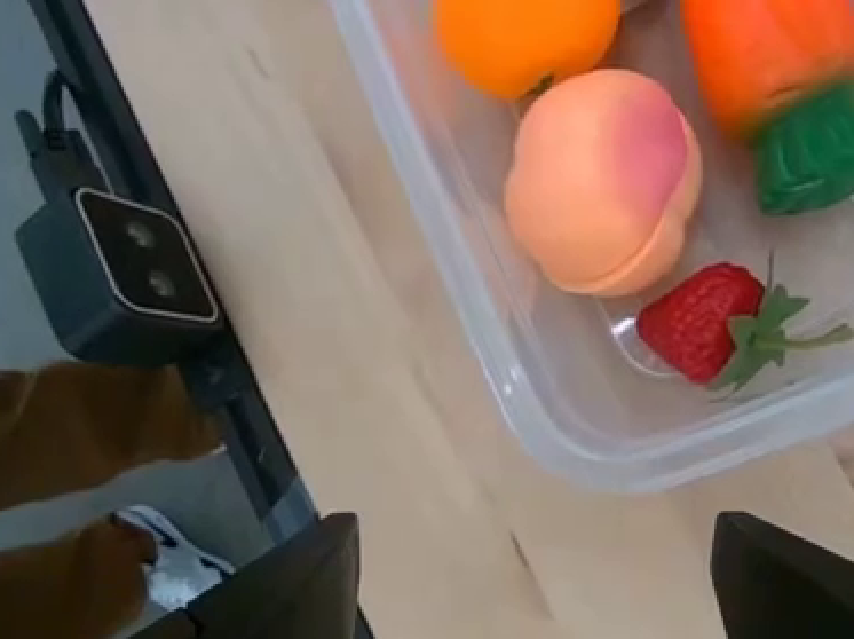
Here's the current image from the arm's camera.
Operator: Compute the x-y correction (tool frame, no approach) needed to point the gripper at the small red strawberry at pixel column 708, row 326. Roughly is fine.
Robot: Jog 48 mm to the right and 10 mm up.
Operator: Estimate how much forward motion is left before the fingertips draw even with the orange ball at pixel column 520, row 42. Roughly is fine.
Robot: 114 mm.
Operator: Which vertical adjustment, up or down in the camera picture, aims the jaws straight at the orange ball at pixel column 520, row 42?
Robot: That's a move up.
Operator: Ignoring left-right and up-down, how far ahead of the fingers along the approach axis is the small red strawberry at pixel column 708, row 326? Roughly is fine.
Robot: About 90 mm.
